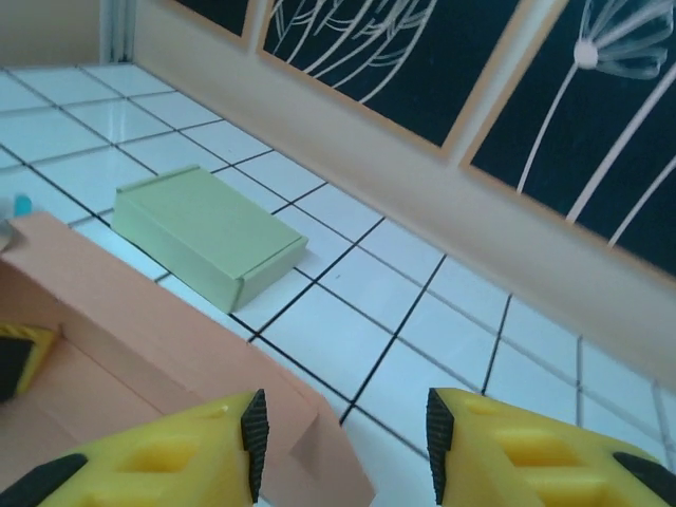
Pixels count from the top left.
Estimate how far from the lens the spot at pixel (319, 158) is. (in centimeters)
around 64.8cm
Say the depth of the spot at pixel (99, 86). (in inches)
around 23.5in
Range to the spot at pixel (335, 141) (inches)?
around 24.6in
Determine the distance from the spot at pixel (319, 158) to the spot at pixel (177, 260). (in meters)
around 0.339m
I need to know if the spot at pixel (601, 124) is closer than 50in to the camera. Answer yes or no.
yes
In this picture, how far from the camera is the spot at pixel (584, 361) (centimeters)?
around 50.0cm
